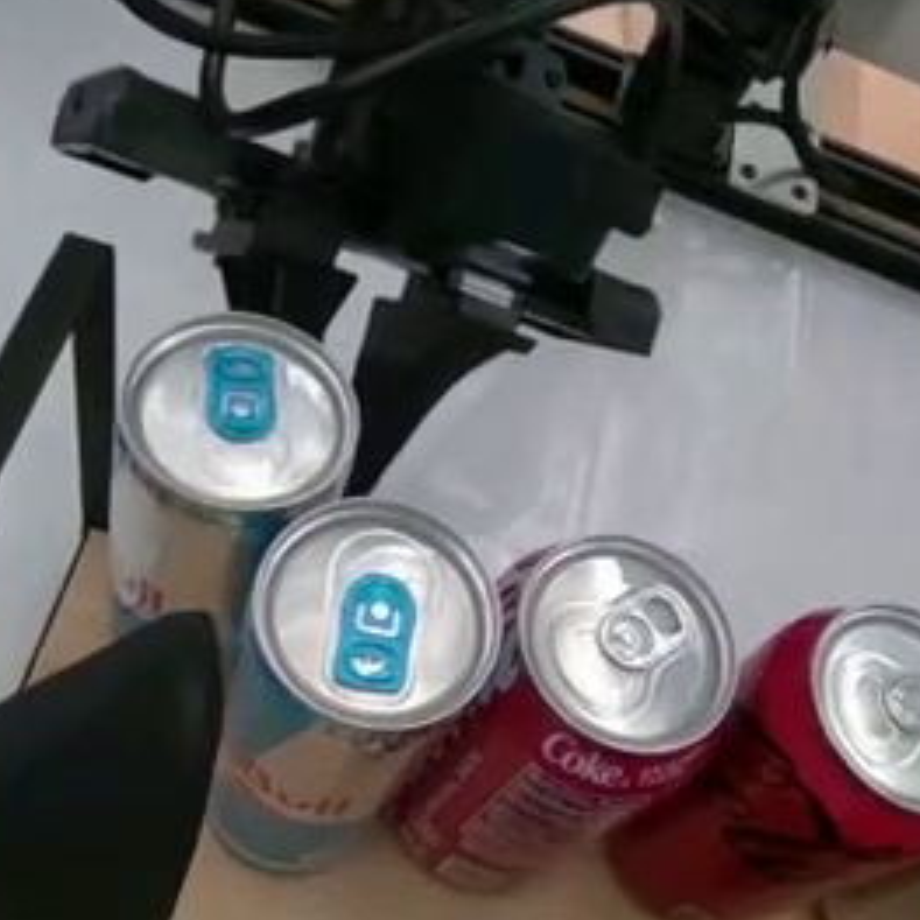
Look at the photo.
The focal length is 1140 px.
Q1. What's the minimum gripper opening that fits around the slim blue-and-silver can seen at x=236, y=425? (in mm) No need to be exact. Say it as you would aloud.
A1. forty-seven millimetres

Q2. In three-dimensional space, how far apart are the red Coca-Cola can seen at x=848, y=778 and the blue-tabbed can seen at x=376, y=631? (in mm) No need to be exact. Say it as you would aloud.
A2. one hundred nineteen millimetres

